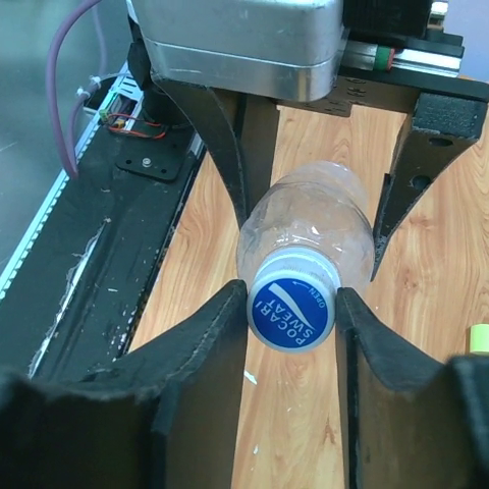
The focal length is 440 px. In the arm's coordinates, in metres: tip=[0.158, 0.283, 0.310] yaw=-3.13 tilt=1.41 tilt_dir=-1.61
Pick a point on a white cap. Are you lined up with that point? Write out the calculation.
White cap: pixel (296, 279)
Where the gripper would land, going straight down: (292, 294)
Gap right in the picture ≈ -0.002 m
Gap up in the picture ≈ -0.001 m
Picture right, in the arm's axes = (cos(yaw), sin(yaw)) = (cos(-3.13), sin(-3.13)) = (-1.000, -0.012)
Picture up, in the arm's axes = (-sin(yaw), cos(yaw)) = (0.012, -1.000)
Move = gap right × picture right + gap up × picture up = -0.002 × (-1.000, -0.012) + (-0.001) × (0.012, -1.000) = (0.002, 0.001) m
New position = tip + move = (0.158, 0.283) + (0.002, 0.001) = (0.160, 0.284) m
Length of the move = √(0.002² + 0.001²) = 0.002 m
Lined up (within 0.02 m)? 0.002 < 0.02, so yes
